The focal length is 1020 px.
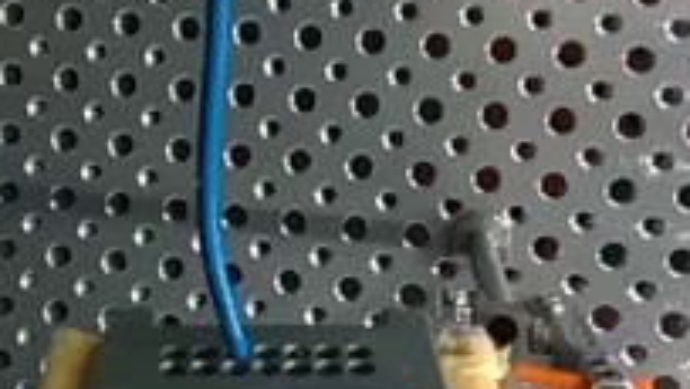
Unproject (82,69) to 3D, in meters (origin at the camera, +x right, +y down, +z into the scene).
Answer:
(-0.085, -0.041, 0.326)

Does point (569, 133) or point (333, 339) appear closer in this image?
point (333, 339)

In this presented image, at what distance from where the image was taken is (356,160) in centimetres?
32.4

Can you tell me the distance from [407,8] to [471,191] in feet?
0.202

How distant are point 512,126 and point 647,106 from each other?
0.040m

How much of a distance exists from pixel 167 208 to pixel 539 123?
4.74 inches

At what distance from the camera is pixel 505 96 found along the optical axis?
317 mm

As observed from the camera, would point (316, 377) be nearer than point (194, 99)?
Yes

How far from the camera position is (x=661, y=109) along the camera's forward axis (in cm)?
31.4

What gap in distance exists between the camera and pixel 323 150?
32.1 cm

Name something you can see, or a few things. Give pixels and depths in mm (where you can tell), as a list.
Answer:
- thin post (481,262): 298 mm
- blue cable (214,72)

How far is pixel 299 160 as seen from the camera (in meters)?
0.327

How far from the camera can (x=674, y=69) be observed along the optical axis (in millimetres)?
313

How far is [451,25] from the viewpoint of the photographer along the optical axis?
31.5 cm

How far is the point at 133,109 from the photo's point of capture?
1.069ft

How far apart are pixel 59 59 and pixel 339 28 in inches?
3.62

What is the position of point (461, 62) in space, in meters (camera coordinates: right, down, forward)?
(0.035, -0.040, 0.316)
